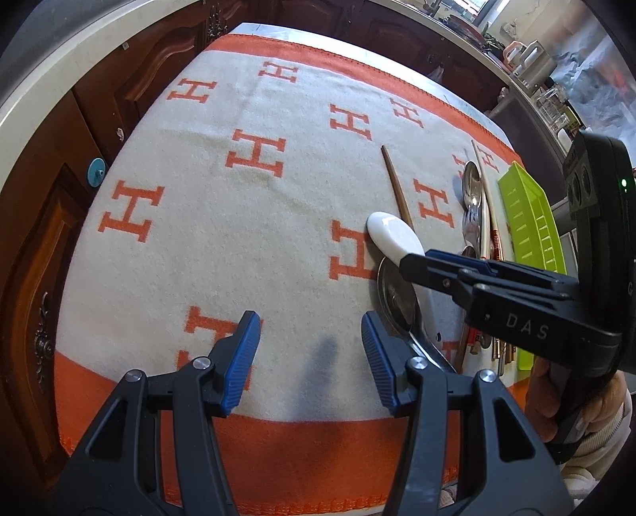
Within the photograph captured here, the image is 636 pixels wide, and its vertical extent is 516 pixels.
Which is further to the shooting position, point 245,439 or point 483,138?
point 483,138

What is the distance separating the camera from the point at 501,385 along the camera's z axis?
5.6 centimetres

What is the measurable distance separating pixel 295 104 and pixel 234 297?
7.81 inches

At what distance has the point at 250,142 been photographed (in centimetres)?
18.8

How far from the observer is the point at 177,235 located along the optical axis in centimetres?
14.6

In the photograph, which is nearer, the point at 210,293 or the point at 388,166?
the point at 210,293

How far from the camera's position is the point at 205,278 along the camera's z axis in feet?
0.469

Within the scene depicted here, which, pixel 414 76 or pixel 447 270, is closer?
pixel 447 270

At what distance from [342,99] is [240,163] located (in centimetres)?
15.5

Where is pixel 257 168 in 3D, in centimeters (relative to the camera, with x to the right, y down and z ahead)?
(-4.2, -6.4, 18.1)

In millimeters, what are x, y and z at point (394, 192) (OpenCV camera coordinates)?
(75, -52, 211)

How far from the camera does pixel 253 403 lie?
0.402ft

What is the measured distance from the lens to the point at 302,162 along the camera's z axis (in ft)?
0.637

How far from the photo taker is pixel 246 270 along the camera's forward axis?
0.152 meters

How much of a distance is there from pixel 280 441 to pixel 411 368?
10.4cm

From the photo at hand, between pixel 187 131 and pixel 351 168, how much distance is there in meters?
0.151

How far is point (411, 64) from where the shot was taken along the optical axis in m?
0.714

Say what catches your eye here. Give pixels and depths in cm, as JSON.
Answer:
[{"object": "white spoon", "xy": [392, 234], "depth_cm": 17.1}]
